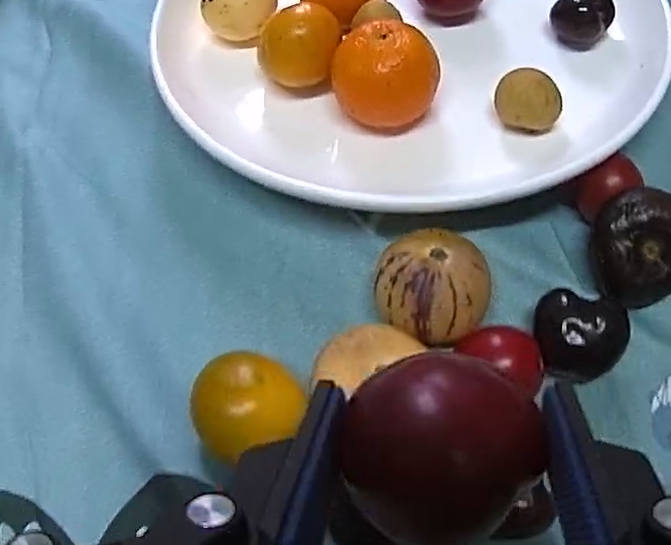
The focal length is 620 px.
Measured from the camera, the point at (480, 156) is 25 cm away.
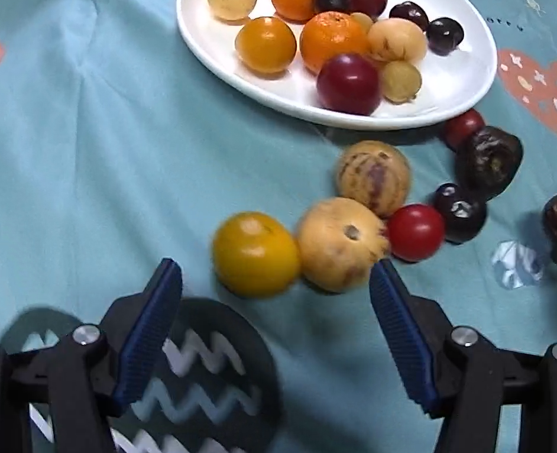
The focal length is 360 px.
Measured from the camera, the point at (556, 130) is 25 cm away.
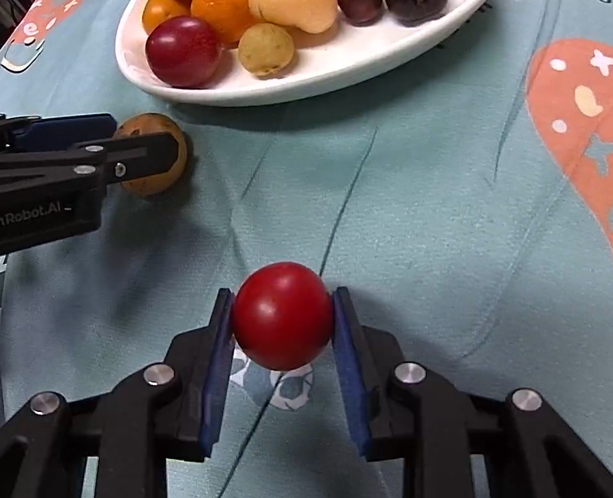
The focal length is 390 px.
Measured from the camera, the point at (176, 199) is 18 cm away.
